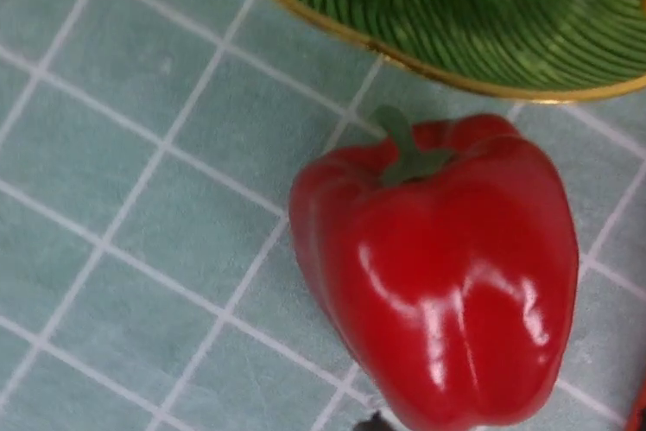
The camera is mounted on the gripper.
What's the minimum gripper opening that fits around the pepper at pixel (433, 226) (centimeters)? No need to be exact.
Approximately 7 centimeters.
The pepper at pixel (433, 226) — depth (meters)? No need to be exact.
I'd estimate 0.20 meters.
